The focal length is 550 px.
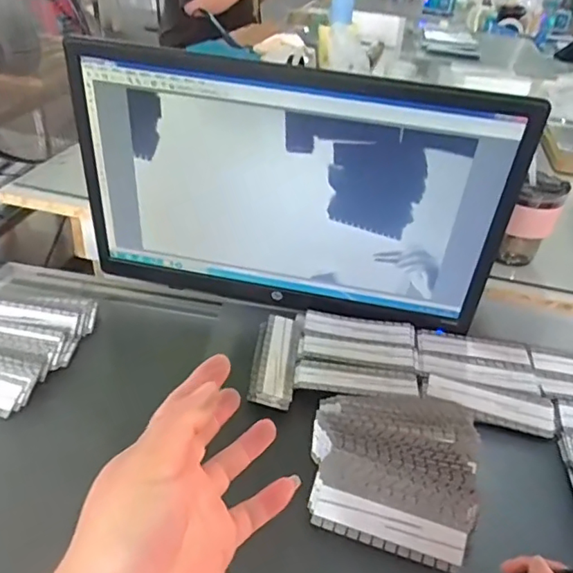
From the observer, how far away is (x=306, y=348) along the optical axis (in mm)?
637

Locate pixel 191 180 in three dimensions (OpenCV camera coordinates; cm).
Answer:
(-10.9, -12.1, 63.3)

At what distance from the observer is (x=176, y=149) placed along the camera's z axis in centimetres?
61.0

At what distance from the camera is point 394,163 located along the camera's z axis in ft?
1.866

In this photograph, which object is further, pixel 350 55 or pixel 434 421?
pixel 350 55

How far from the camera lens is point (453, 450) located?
50.2cm

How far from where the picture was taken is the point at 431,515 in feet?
1.506

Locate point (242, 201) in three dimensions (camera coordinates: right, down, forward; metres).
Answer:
(-0.051, -0.099, 0.641)

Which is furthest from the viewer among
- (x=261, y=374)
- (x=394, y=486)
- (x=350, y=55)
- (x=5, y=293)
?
(x=350, y=55)

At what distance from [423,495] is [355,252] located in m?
0.284

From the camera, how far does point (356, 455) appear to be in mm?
488

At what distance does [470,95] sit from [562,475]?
0.381 m

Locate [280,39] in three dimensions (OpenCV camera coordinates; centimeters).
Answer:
(-1.6, -67.3, 149.7)

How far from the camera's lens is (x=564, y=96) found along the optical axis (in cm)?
146.6

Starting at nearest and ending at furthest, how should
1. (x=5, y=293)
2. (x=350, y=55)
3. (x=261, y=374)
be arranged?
(x=261, y=374), (x=5, y=293), (x=350, y=55)

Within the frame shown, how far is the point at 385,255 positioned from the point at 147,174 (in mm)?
292

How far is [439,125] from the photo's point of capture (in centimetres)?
53.7

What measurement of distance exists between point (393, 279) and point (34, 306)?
1.410 ft

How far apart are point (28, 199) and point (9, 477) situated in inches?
17.43

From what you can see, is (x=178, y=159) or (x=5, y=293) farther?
(x=5, y=293)

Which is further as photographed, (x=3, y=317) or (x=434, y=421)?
(x=3, y=317)

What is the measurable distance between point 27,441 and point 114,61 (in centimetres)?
39.5

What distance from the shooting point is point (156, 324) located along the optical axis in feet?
2.650
